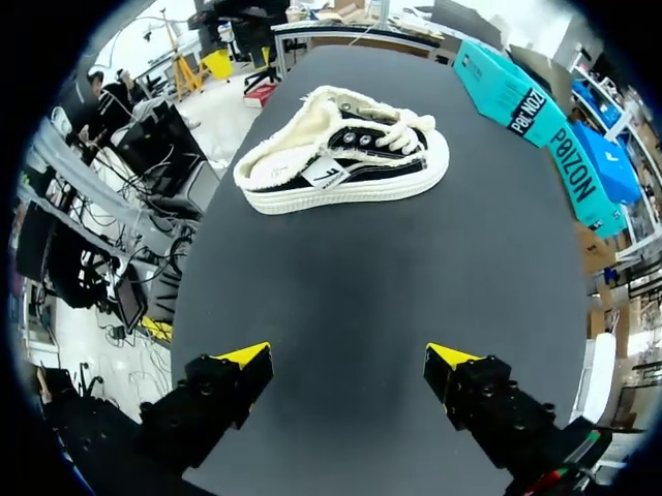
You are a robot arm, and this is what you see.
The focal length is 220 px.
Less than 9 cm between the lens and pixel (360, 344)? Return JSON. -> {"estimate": false}
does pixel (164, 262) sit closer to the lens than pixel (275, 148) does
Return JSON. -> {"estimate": false}
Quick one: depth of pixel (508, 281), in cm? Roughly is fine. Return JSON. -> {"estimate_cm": 23}
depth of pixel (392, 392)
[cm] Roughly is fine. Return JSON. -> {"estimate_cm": 19}
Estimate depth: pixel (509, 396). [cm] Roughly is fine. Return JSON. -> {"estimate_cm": 5}
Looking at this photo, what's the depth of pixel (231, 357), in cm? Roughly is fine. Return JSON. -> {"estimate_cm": 8}
